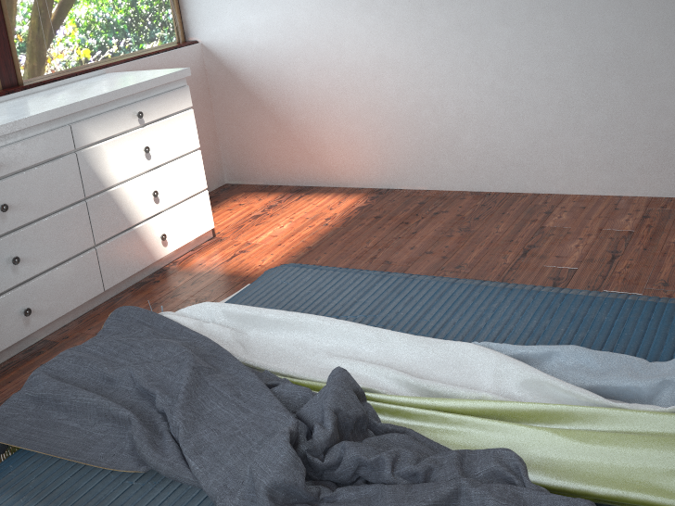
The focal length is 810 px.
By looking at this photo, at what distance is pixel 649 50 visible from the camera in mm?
3526

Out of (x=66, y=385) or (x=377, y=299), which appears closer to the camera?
(x=66, y=385)

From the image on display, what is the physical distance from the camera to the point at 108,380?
203 cm

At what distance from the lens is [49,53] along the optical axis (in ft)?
13.2

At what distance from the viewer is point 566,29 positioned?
3667 mm

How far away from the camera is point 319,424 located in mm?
1580

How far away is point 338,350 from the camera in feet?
7.10

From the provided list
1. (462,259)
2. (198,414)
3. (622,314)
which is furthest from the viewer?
(462,259)

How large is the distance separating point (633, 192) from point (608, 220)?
12.7 inches

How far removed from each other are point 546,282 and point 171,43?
276 centimetres

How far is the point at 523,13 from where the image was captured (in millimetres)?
3739

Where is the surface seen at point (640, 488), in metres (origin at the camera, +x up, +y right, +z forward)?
(-0.39, 0.51, 1.49)

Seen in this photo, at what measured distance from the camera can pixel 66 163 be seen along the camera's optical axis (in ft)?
10.9

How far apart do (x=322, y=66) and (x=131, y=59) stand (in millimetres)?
1061

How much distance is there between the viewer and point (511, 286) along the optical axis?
8.06 ft

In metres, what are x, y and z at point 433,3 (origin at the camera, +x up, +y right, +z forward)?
(1.25, 0.49, 3.94)

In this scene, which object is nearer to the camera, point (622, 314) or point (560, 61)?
point (622, 314)

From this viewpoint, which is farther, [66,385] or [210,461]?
[66,385]

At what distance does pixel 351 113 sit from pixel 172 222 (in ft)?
3.93

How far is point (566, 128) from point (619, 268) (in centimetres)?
96

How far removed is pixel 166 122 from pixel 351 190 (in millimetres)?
1229

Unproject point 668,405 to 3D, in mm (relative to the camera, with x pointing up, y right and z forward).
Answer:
(-305, 683, 1777)

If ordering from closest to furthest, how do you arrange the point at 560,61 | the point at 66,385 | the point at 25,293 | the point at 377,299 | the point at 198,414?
1. the point at 198,414
2. the point at 66,385
3. the point at 377,299
4. the point at 25,293
5. the point at 560,61
